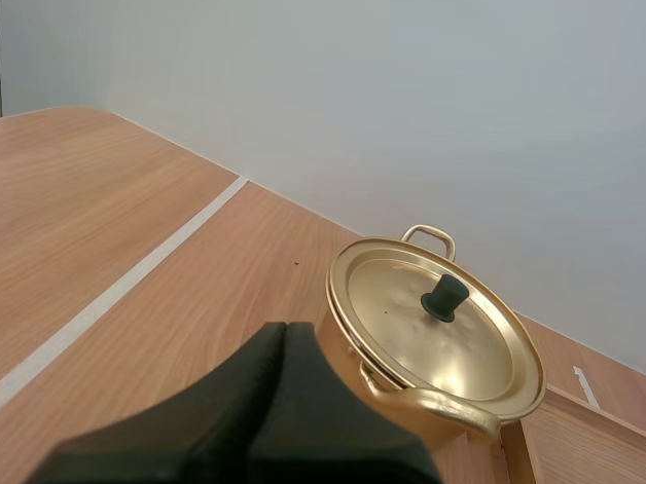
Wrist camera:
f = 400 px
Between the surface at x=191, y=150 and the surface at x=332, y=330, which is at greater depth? the surface at x=191, y=150
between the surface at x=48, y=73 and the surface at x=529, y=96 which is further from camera the surface at x=48, y=73
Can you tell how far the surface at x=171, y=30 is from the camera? about 428 millimetres
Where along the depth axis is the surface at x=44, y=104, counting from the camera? about 504 millimetres
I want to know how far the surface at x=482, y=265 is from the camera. about 482 millimetres
